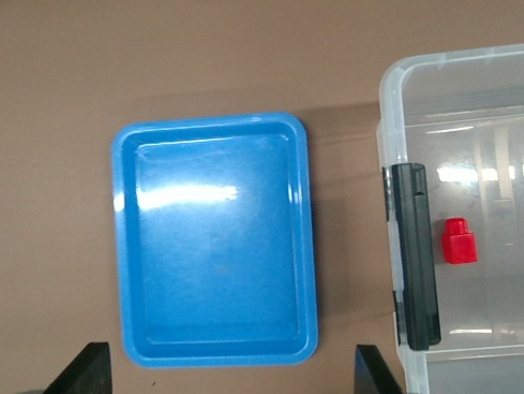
<question>Is the blue tray located at (121, 249) located on the left relative to the gripper in this image? (Y/N)</question>
<answer>Y.</answer>
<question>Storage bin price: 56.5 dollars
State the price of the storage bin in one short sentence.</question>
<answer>The storage bin costs 56.5 dollars.</answer>
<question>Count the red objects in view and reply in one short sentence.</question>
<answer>There is one red object in view.</answer>
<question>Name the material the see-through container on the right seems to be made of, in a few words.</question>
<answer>Clear plastic</answer>
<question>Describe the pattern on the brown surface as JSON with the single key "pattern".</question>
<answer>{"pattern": "plain"}</answer>
